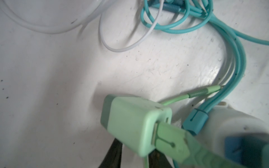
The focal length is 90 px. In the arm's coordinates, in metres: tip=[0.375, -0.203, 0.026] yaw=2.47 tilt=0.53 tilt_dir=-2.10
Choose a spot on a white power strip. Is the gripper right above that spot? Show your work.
White power strip: at (233, 123)
Spot straight below the gripper: (134, 130)
Gap right in the image: about 0.082 m
Gap up in the image: about 0.018 m
Image right, in the arm's axes = (cos(yaw), sin(yaw)) = (cos(2.47), sin(2.47)) = (-0.783, 0.622)
Image up, in the arm's axes = (-sin(yaw), cos(yaw)) = (-0.622, -0.783)
Move = gap right * image right + gap up * image up = 0.082 * (-0.783, 0.622) + 0.018 * (-0.622, -0.783) = (-0.075, 0.037) m
Goal = tip + move = (0.375, -0.203) + (-0.075, 0.037) = (0.300, -0.166) m
Length of the move = sqrt((-0.075)^2 + 0.037^2) = 0.084 m
Lined up (within 0.02 m)? 0.084 >= 0.02, so no
